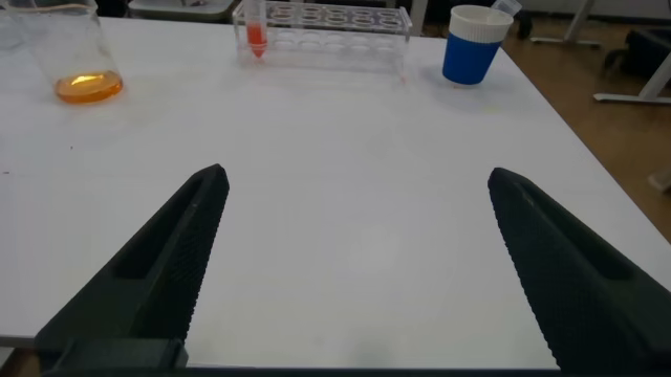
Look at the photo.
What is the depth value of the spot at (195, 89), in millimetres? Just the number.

448

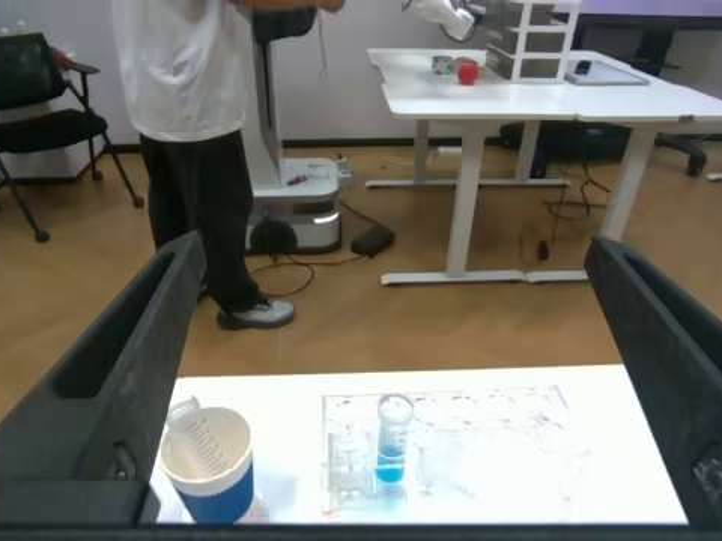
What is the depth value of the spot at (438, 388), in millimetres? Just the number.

574

